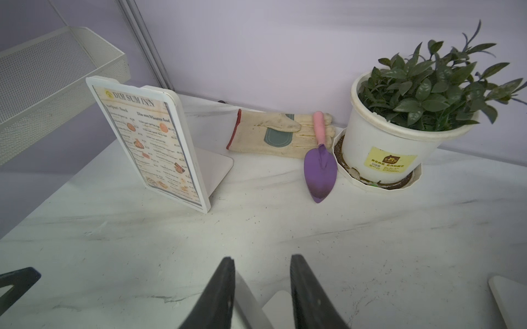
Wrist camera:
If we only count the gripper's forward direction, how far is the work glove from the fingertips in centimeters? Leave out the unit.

37.5

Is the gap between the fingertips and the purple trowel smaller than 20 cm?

no

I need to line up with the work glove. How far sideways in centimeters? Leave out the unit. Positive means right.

3.0

